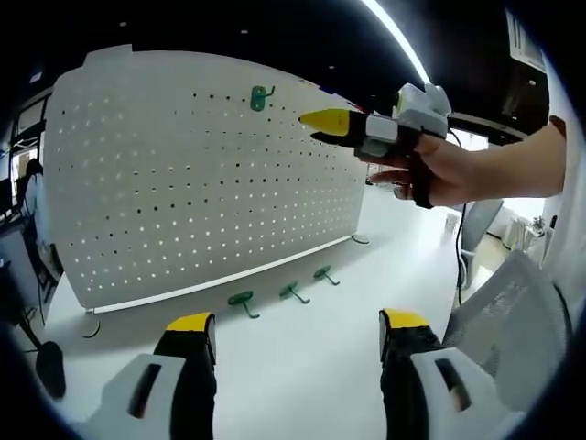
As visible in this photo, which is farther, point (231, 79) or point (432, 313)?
point (432, 313)

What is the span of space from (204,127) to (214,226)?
152 millimetres

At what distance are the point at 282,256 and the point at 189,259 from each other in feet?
0.649

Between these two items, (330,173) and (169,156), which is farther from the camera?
(330,173)

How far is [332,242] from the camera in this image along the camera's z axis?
1.743 feet

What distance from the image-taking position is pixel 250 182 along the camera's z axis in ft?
1.000

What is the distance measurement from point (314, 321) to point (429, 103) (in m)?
0.342

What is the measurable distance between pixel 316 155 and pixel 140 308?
17.22 inches

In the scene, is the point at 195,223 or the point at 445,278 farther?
the point at 445,278

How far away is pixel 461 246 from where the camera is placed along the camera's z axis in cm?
55.2

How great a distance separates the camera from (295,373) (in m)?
0.180

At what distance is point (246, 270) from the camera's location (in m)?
0.358

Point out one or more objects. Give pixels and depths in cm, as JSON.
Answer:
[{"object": "worktop", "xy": [301, 367], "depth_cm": 18.9}, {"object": "pegboard", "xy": [184, 183], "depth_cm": 23.4}, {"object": "green hook", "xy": [261, 96], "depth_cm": 25.8}]

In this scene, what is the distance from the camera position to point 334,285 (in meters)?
0.356

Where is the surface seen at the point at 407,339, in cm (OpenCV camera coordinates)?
(5.4, 5.5, 6.9)

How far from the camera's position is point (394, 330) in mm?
79

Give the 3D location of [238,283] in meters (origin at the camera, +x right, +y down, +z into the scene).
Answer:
(-0.104, 0.109, 0.333)

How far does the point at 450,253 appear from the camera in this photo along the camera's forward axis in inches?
20.30
